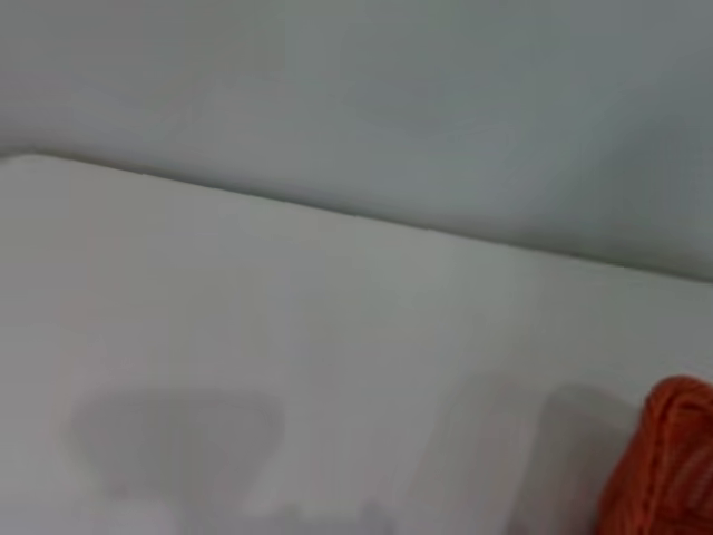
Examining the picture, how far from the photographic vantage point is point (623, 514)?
0.321 m

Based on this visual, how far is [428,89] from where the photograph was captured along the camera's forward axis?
0.398m

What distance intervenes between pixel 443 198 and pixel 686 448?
0.224 metres

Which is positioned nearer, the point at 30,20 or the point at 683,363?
the point at 30,20

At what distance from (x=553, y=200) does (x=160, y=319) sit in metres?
0.290

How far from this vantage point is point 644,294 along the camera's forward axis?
502 mm

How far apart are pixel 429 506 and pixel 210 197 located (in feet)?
0.791

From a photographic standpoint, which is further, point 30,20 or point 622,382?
point 622,382

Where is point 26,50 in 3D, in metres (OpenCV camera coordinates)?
(-0.174, -0.119, 0.370)

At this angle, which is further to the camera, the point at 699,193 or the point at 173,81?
the point at 699,193

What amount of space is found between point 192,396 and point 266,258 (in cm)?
10.9

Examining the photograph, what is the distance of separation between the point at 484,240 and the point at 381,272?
89 mm

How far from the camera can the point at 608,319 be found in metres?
0.479

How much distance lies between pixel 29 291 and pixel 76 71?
0.126m

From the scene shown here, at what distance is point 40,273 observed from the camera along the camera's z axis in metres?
0.393

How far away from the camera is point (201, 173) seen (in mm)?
462

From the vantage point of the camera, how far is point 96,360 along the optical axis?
37.2 cm

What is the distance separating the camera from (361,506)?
36.2 centimetres

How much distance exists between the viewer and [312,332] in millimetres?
417

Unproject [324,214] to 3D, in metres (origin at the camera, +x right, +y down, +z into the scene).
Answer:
(-0.017, -0.040, 0.479)

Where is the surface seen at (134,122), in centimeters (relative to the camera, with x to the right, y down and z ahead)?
(-13.2, -9.1, 42.0)
